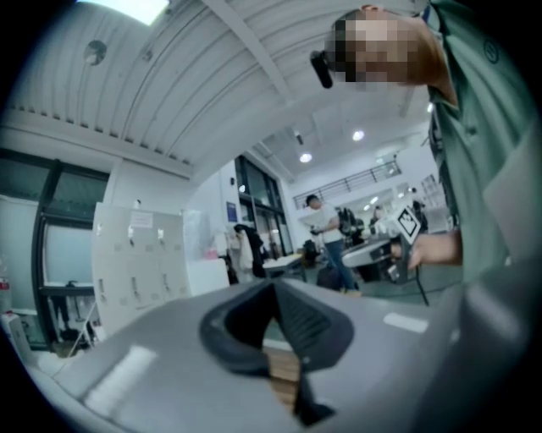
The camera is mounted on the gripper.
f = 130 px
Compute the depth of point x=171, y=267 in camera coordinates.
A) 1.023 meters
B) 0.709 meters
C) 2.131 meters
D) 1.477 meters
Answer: A)
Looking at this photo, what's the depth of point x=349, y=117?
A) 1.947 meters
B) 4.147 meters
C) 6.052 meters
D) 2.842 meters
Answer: B)
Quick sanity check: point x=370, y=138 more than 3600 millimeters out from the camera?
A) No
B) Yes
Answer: B)
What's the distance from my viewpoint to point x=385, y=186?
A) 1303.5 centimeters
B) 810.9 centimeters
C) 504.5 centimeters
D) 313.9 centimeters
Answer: C)
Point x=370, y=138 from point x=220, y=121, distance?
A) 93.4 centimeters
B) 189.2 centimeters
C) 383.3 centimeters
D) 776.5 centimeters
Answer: D)
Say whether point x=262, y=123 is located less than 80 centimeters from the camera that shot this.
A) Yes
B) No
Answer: B)
